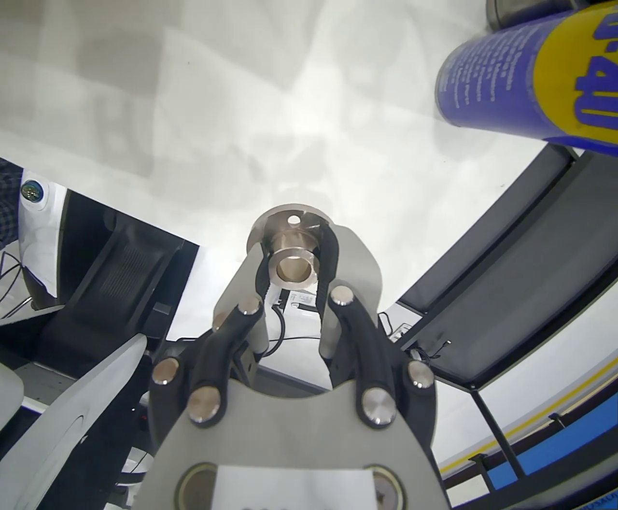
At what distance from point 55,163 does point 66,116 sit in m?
0.051

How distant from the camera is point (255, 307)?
3.37 inches

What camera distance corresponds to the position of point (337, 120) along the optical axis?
0.635 feet

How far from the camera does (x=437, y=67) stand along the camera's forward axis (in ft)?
0.565

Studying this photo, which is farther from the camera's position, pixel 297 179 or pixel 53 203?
pixel 53 203

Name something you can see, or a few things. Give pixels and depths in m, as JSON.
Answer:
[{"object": "spray can", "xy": [526, 82], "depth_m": 0.102}, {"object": "small flanged metal bushing", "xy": [291, 254], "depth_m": 0.120}]

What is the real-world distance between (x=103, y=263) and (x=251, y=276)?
0.638m

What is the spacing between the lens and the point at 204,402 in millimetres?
55

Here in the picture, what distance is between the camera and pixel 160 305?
0.605 m

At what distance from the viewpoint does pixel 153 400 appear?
63 millimetres

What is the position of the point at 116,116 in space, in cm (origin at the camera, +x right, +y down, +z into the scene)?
(-15.8, -11.1, 19.1)

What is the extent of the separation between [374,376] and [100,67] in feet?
0.916

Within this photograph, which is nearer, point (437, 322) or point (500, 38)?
point (500, 38)

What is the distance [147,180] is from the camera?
0.721ft

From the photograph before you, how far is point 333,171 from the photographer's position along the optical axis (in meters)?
0.215

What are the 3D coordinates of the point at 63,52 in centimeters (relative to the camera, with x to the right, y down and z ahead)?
(-19.1, -15.7, 16.4)

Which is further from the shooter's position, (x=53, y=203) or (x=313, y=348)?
(x=313, y=348)

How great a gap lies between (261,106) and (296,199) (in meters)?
0.086
